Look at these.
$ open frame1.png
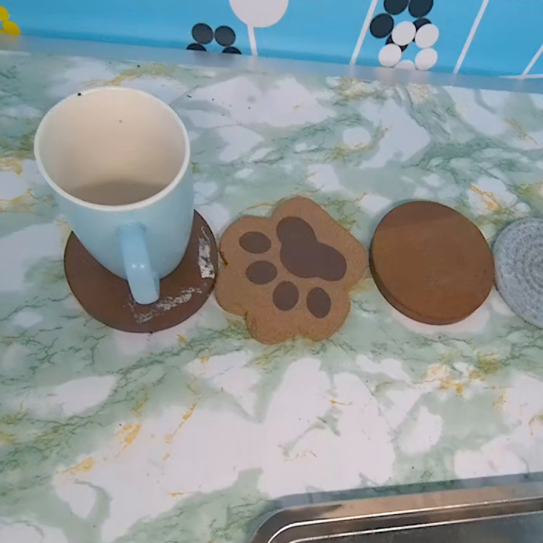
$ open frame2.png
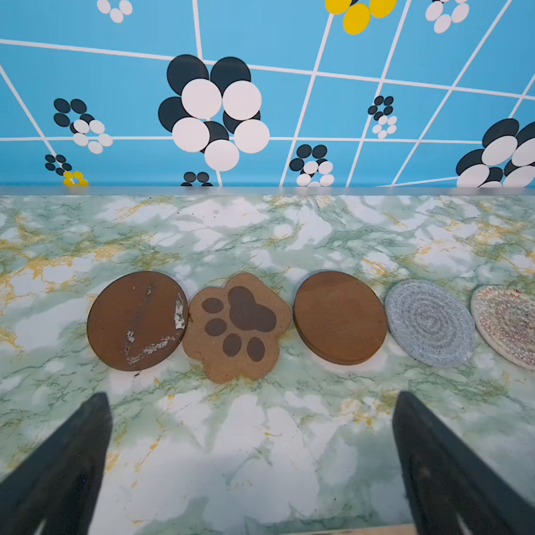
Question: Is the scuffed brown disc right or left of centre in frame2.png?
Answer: Left.

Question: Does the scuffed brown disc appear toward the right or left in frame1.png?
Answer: Right.

